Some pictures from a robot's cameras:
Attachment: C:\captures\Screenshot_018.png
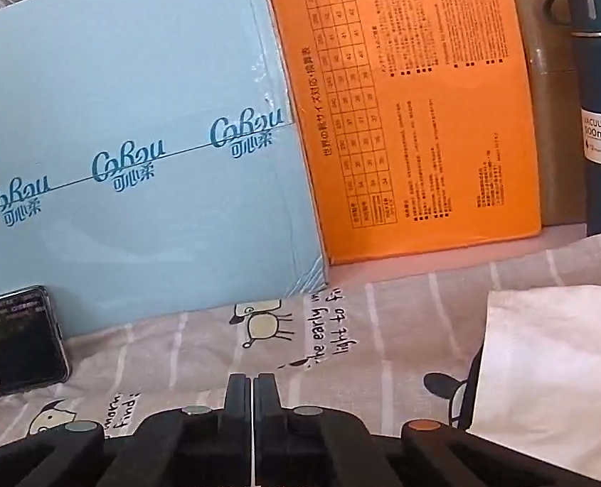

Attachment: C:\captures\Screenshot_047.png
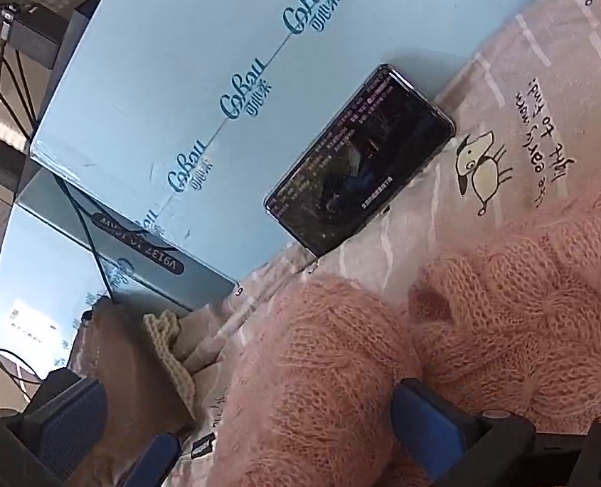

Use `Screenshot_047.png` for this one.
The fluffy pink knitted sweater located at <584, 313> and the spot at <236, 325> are 36.7 cm apart.
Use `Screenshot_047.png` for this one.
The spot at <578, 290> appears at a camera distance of 15.5 cm.
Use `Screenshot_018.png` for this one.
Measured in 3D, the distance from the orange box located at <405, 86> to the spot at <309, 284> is 17.8 cm.
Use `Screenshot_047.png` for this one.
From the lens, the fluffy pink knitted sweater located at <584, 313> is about 15.2 cm away.
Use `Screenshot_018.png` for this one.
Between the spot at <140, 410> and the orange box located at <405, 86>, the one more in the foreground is the spot at <140, 410>.
